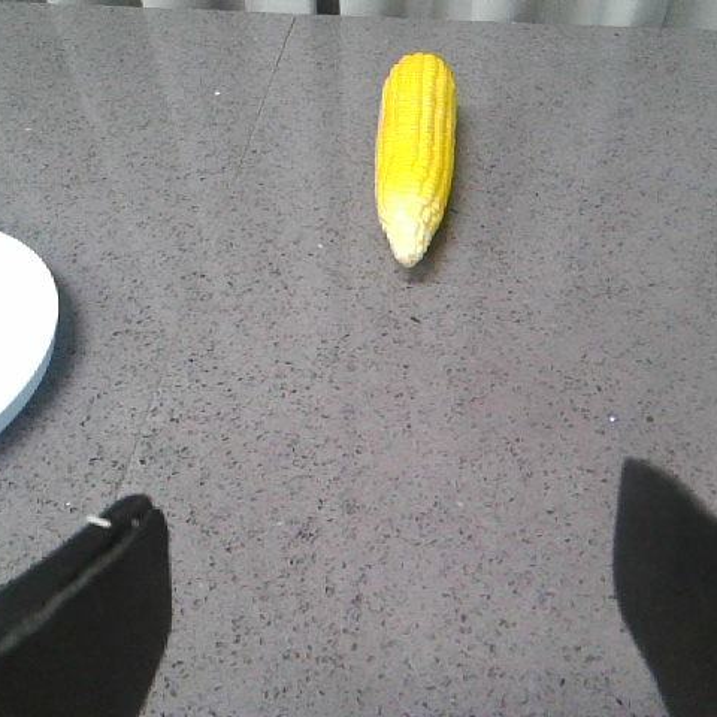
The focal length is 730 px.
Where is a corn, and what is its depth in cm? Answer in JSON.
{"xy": [418, 103], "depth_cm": 45.2}
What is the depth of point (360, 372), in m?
0.37
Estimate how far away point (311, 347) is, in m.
0.38
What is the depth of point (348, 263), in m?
0.42
